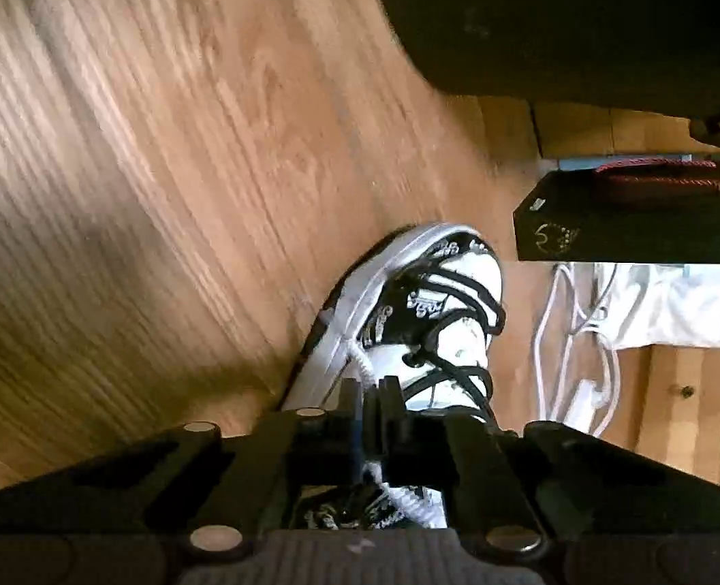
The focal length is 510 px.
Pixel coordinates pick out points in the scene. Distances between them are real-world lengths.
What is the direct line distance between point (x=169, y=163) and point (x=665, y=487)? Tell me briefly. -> approx 6.7 inches
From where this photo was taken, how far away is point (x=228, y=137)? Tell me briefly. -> Close to 7.4 inches.
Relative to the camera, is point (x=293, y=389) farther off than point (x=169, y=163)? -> yes
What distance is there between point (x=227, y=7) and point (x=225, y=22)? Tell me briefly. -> ~0.3 inches
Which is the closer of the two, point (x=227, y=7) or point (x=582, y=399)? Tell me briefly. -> The nearer one is point (x=227, y=7).
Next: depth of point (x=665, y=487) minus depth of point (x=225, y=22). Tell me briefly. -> -4.4 inches.
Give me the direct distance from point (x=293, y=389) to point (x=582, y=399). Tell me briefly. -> I'd say 26.0 inches.
